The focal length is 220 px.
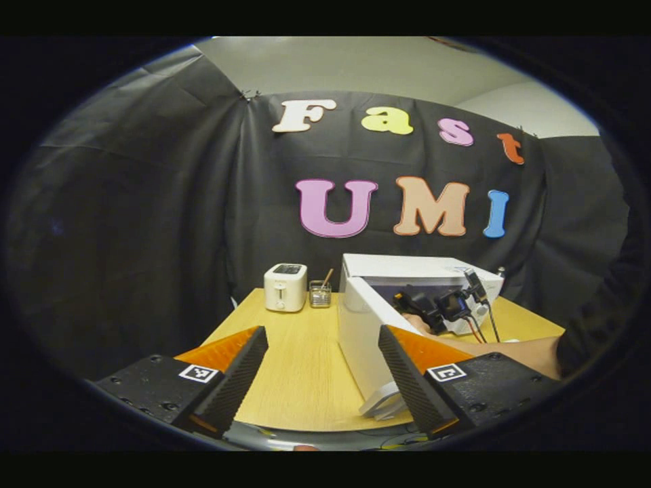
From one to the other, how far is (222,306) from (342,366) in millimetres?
680

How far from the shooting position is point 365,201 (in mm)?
799

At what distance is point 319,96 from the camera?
721 mm

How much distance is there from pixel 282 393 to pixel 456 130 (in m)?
1.193

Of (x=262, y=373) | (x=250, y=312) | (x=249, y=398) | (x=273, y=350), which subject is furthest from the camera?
(x=250, y=312)

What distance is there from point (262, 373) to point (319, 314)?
1.119 ft

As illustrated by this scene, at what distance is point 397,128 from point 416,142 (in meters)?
0.100

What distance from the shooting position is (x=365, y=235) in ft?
2.701

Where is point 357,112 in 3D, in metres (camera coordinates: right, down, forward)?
(0.130, -0.618, 0.729)

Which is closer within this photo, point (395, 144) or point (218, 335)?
point (218, 335)

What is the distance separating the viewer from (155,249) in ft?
1.734

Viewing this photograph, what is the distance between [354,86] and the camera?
705 mm

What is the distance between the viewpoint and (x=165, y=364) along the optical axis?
6.2 cm

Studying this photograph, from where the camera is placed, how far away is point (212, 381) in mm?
61

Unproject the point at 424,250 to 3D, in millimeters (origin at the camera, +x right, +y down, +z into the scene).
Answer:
(408, 28, 821)

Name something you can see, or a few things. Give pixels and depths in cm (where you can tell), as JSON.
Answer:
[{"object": "white toaster", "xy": [286, 287], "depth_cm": 63.1}, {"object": "open door", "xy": [365, 346]}, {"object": "small glass cup", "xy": [320, 293]}]

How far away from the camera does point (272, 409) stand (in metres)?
0.259

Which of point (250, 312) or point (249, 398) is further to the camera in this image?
point (250, 312)
